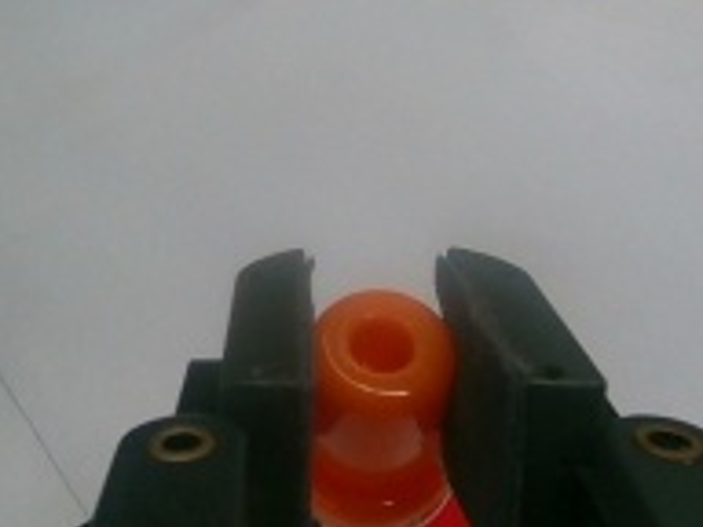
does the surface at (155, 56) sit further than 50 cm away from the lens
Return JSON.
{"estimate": false}
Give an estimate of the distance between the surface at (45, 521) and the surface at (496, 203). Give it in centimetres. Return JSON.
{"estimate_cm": 16}
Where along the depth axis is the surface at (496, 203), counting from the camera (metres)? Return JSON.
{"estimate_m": 0.25}
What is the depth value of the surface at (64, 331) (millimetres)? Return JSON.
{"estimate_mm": 230}
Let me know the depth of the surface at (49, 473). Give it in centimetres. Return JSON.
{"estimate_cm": 20}
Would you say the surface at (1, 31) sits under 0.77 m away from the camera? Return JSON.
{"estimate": true}
